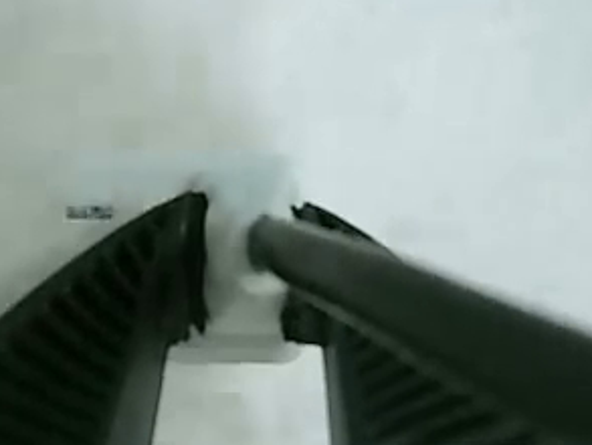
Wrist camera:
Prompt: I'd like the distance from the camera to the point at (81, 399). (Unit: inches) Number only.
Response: 3.8

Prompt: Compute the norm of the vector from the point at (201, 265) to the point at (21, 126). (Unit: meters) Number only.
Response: 0.051

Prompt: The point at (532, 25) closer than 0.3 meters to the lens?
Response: yes

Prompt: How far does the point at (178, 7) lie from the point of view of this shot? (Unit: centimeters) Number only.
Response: 16.0

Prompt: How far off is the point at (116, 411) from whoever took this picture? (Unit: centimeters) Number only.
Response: 9.7

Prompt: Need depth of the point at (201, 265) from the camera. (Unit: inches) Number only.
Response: 5.1

